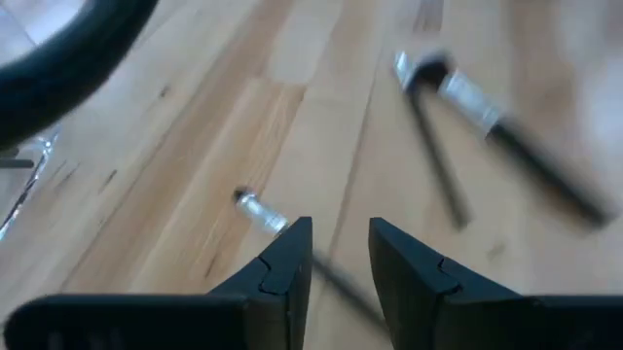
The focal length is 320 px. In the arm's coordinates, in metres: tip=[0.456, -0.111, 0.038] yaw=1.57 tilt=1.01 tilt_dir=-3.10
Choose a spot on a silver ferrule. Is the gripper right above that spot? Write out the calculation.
Silver ferrule: at (459, 90)
Going straight down, the gripper lands at: (344, 280)
Gap right in the picture: about 0.082 m
Gap up in the picture: about 0.117 m
Picture right, in the arm's axes = (cos(yaw), sin(yaw)) = (cos(1.57), sin(1.57)) = (0.001, 1.000)
Picture up, in the arm's axes = (-sin(yaw), cos(yaw)) = (-1.000, 0.001)
Move = gap right * picture right + gap up * picture up = 0.082 * (0.001, 1.000) + 0.117 * (-1.000, 0.001) = (-0.117, 0.082) m
Goal = tip + move = (0.456, -0.111) + (-0.117, 0.082) = (0.339, -0.029) m
Distance to move = sqrt((-0.117)^2 + 0.082^2) = 0.143 m
Lined up (within 0.02 m)? 0.143 >= 0.02, so no
